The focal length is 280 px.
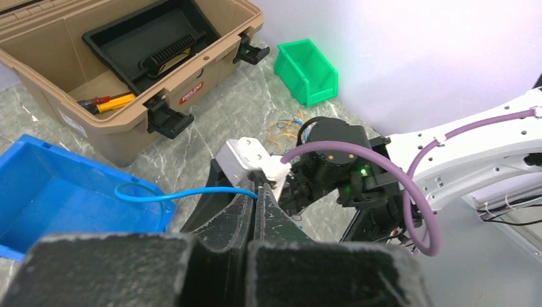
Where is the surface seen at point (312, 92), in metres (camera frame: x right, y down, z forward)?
(0.124, -0.182, 0.802)

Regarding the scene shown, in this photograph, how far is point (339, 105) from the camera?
0.813 m

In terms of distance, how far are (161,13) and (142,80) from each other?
175 mm

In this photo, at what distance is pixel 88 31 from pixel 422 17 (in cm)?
68.6

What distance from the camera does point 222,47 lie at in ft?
1.737

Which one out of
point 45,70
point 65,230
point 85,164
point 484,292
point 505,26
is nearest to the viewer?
point 85,164

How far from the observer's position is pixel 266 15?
834 millimetres

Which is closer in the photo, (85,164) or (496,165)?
(496,165)

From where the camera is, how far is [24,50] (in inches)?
17.22

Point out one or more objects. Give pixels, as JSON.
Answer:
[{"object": "thin blue cable", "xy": [186, 192]}]

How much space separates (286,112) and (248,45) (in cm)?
19.7

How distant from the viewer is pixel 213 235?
0.253 ft

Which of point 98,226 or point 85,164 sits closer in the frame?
point 85,164

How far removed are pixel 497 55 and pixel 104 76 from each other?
0.835 m

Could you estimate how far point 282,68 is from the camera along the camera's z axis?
761mm

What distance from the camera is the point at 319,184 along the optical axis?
0.324 m

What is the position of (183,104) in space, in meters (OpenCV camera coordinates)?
(-0.186, -0.109, 0.592)

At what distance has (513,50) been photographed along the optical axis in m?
0.545
